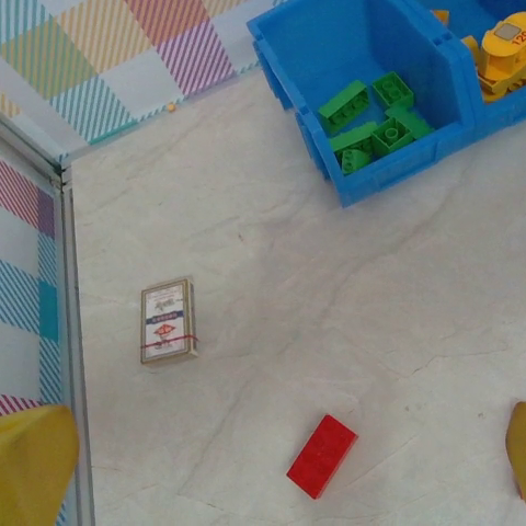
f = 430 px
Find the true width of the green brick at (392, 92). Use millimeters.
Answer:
34 mm.
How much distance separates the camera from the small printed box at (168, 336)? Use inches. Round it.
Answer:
18 in.
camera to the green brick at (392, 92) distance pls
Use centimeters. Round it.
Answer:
50 cm.
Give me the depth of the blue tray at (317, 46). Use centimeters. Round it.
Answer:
53 cm.
